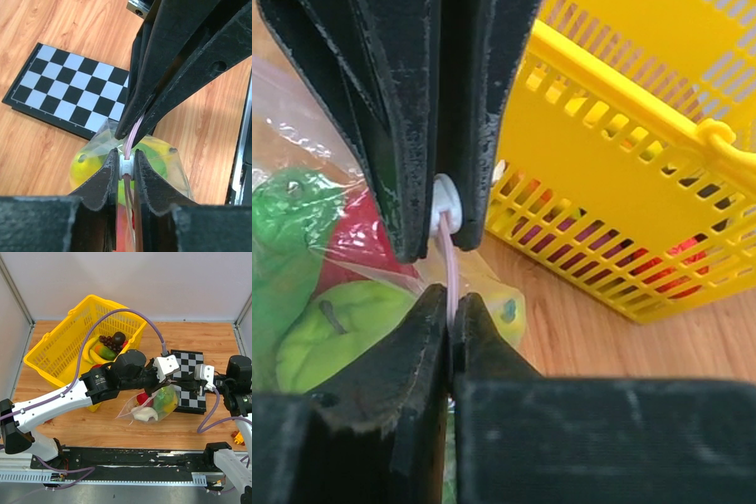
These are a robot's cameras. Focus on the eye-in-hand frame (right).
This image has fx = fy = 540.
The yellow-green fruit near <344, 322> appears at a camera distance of 0.201 m.
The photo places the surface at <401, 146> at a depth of 0.115 m.
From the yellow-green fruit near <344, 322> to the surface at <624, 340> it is 0.392 m.
